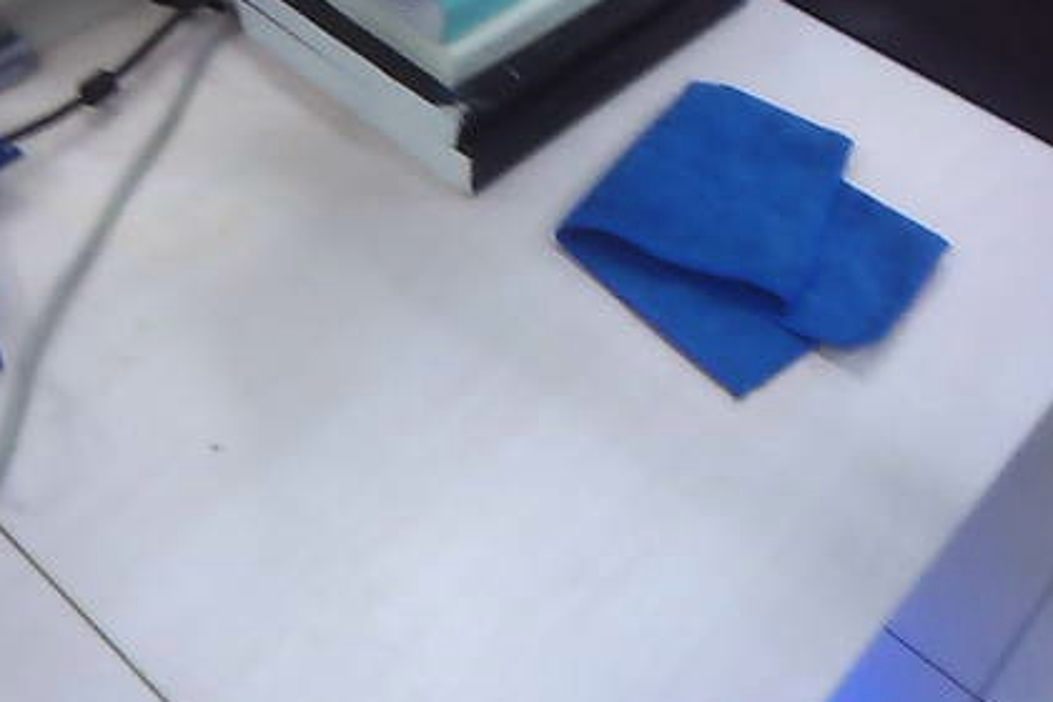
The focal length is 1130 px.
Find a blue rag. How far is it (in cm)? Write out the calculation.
Position in the image: (728, 226)
Edge pixels: (644, 138), (868, 342)
Span in the image = sqrt((868 - 644)^2 + (342 - 138)^2) = 303 px
True span ≈ 18.4 cm
Distance from the camera = focal length * true span / span in the image = 1130 * 18.4 / 303 = 68.6 cm
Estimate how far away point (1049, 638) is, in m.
1.393
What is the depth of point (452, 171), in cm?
68.5
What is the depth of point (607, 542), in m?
0.550
